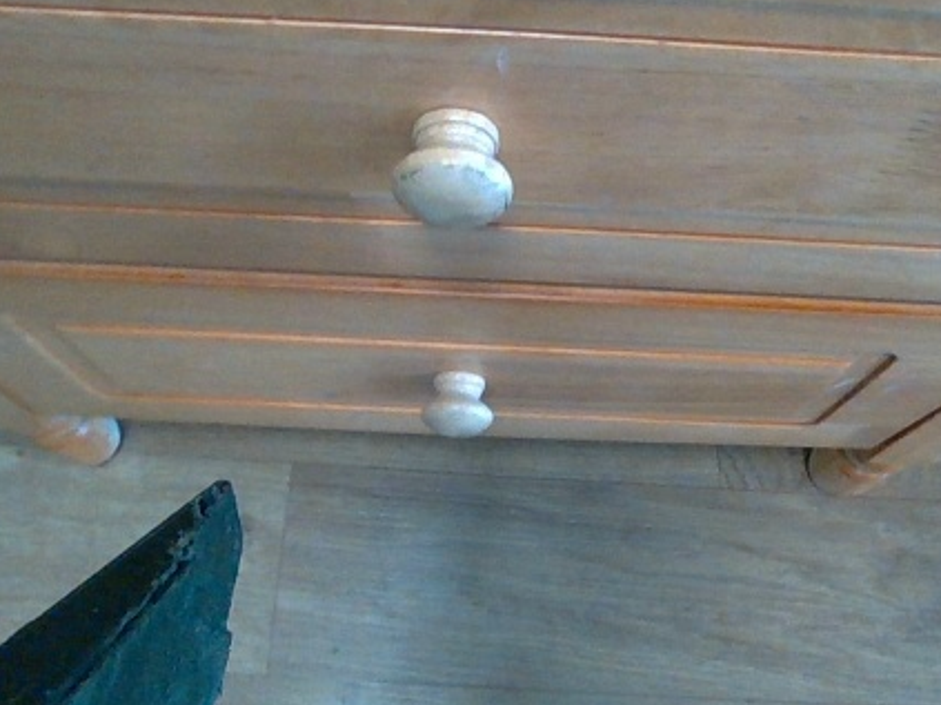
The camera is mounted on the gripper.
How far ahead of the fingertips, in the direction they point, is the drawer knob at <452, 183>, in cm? Around 8.6 centimetres.
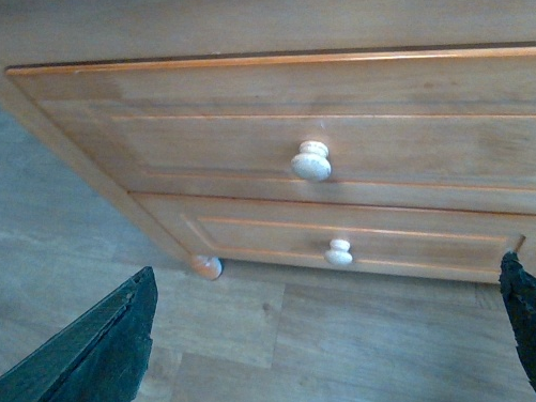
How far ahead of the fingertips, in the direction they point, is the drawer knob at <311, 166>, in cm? Around 15.9 centimetres.
